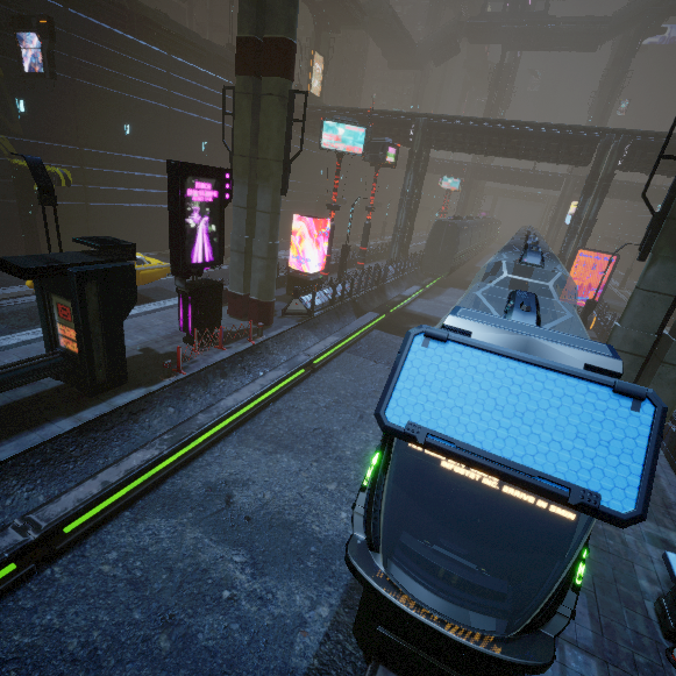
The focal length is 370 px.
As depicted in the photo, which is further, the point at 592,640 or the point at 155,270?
the point at 155,270

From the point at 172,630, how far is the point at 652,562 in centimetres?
938

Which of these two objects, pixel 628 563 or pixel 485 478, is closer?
pixel 485 478

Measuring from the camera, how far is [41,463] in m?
8.08

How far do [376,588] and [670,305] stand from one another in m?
11.3

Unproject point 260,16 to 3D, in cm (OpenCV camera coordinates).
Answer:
(-261, -1075, 1284)

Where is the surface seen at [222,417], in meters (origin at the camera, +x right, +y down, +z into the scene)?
(-3.29, 2.28, 10.59)

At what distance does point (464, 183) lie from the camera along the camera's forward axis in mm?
57094

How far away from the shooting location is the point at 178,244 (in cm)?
1176

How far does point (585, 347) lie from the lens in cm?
429

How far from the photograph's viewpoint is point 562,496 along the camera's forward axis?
3.45 metres

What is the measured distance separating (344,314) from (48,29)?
17670 mm

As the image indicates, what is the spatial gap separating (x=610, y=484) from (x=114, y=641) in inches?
294

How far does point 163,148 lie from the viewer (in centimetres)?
2506

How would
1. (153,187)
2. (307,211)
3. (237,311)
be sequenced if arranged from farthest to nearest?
(307,211)
(153,187)
(237,311)

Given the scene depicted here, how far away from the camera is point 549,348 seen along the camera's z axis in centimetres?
427

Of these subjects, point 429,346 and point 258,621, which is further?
point 258,621

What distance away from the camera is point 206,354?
43.3 feet

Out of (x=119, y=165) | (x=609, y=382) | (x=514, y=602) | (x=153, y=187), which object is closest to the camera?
(x=609, y=382)

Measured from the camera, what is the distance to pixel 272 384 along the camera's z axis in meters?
12.7

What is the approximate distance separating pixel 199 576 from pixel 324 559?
247 centimetres

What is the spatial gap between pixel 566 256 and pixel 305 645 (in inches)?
1217

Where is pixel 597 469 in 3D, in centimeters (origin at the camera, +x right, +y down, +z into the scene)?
(246, 125, 348)
